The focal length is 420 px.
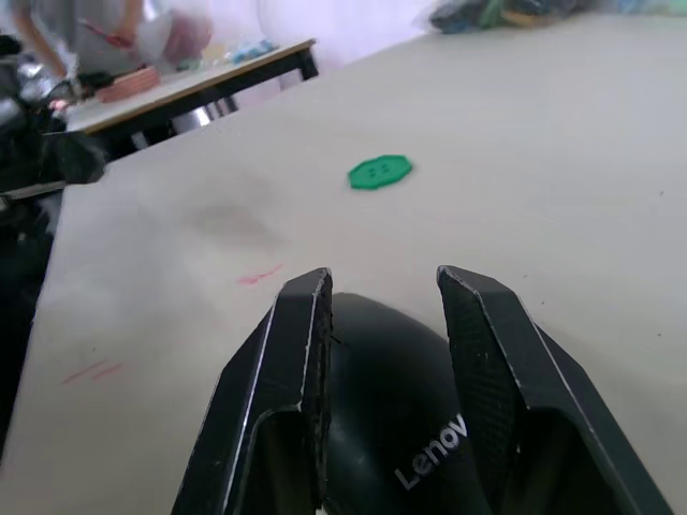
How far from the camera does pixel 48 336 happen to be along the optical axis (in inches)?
9.28

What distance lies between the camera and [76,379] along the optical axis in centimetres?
19.7

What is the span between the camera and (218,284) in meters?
0.23

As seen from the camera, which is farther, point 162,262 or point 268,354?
point 162,262

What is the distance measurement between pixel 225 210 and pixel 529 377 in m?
0.29

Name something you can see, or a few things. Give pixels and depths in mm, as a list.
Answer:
- glossy black mouse cover (399,435): 100 mm

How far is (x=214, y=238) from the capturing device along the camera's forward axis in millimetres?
283

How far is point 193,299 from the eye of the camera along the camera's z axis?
0.744ft

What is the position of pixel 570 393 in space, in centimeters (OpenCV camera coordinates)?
(3.2, 2.0, 6.0)

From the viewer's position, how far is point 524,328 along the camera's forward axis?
2.67 inches

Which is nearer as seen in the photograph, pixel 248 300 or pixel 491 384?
pixel 491 384

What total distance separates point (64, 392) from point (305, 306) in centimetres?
17.7

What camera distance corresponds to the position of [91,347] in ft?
0.71

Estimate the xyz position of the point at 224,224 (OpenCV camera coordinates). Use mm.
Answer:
(-84, -22, 297)

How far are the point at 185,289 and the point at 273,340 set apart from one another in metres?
0.19

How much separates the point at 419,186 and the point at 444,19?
2.016 ft

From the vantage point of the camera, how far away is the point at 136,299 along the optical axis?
24.3 cm
